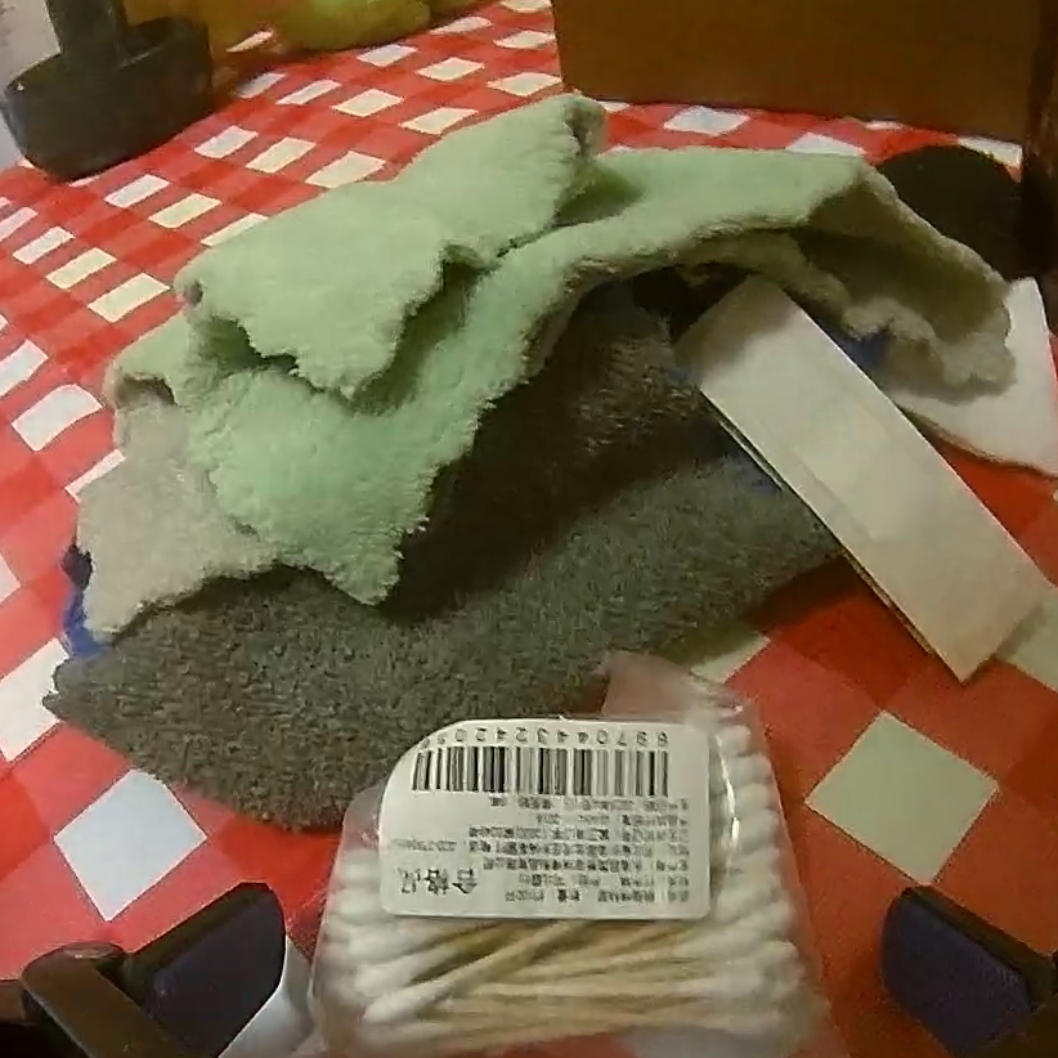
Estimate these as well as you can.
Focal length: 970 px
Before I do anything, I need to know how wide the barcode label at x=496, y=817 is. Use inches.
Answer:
1 in.
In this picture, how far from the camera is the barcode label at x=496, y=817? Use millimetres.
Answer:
140 mm.
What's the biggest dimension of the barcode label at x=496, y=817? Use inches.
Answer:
2 in.
